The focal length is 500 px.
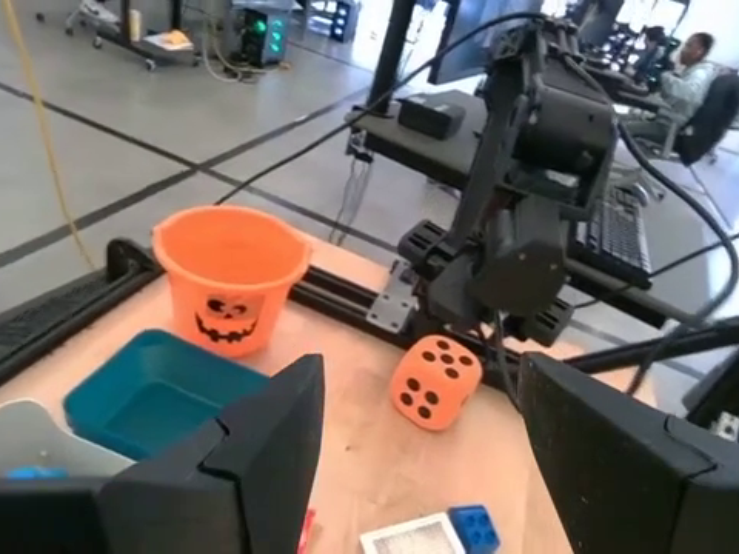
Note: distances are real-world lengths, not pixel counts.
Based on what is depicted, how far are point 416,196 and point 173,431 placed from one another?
283.5 cm

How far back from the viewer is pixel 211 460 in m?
0.061

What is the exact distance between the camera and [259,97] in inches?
156.98

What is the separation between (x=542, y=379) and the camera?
9.3cm

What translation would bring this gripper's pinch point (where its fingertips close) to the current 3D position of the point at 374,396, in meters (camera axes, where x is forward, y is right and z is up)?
(0.498, -0.004, -0.125)

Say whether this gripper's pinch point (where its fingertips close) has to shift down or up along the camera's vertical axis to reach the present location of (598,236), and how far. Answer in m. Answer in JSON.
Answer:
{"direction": "up", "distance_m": 0.097}

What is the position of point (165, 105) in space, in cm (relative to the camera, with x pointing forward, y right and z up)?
(339.2, -138.8, 116.7)

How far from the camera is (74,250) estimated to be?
1926 millimetres

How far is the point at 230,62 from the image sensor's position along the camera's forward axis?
4.484 meters

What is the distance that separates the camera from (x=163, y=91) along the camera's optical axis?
11.825ft

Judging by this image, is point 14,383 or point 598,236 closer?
point 14,383

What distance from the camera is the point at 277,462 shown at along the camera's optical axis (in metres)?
0.073

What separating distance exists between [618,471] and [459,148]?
1.004 metres

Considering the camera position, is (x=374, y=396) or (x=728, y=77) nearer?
(x=374, y=396)

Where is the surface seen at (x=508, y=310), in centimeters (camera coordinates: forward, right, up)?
(38.3, 10.7, -2.5)

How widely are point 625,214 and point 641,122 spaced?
2761mm

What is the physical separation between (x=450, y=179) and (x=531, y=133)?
615mm

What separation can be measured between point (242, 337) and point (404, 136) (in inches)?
24.30

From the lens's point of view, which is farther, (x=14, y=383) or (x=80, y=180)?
(x=80, y=180)

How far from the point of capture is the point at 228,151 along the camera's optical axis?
120.01 inches

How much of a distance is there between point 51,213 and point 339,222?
129.0cm

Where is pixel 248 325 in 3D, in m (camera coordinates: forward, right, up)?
(0.554, -0.134, -0.054)

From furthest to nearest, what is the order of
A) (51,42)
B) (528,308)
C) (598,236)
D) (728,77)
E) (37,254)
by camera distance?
(51,42), (728,77), (37,254), (598,236), (528,308)

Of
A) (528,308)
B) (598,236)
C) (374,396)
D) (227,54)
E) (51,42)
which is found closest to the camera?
(528,308)

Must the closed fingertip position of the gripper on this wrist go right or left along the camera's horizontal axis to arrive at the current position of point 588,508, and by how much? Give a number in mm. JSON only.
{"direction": "right", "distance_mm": 24}

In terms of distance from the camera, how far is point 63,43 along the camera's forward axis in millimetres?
3831

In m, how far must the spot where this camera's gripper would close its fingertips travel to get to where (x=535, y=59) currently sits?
0.407
